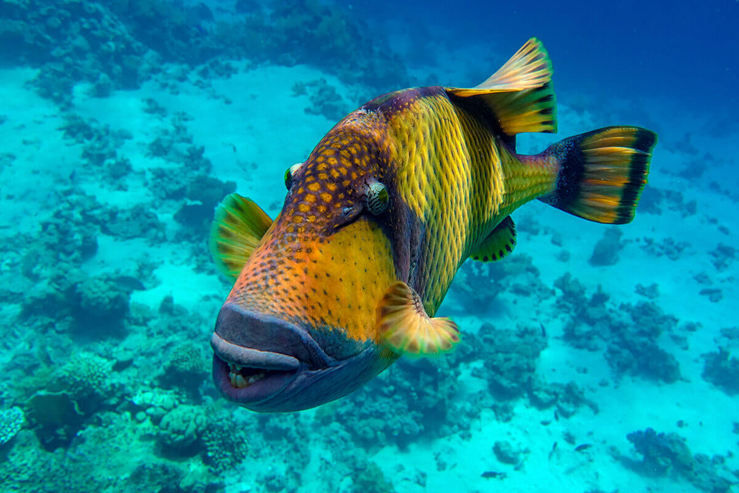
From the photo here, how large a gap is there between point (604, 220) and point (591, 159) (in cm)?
35

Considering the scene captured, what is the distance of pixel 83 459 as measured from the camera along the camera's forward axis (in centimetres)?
572

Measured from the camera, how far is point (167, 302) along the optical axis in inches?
405

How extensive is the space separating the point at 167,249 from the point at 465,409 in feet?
36.9

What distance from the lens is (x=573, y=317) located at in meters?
14.1

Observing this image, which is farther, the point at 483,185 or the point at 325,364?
the point at 483,185

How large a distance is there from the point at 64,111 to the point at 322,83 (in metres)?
13.1

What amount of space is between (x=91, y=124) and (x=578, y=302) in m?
23.2

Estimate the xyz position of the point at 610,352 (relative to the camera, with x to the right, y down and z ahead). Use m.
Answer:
(9.04, 4.00, 13.08)

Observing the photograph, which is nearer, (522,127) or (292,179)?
(292,179)

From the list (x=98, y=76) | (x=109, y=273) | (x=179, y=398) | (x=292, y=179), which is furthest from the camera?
(x=98, y=76)

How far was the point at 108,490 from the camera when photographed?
17.9 ft

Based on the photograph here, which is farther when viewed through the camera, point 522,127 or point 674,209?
point 674,209

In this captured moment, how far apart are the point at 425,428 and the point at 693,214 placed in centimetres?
2551

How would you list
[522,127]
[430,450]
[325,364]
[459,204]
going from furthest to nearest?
1. [430,450]
2. [522,127]
3. [459,204]
4. [325,364]

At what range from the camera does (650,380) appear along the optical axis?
1263cm

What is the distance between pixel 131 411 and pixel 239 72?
21.9 metres

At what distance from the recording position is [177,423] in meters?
6.14

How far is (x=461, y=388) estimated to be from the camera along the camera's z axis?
34.1 ft

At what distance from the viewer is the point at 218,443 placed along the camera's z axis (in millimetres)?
6569

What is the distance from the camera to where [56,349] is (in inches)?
342

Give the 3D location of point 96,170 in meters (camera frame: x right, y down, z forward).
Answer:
(-11.22, -3.12, 14.33)

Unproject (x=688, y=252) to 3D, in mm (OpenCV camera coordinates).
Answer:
(18297, 358, 19963)
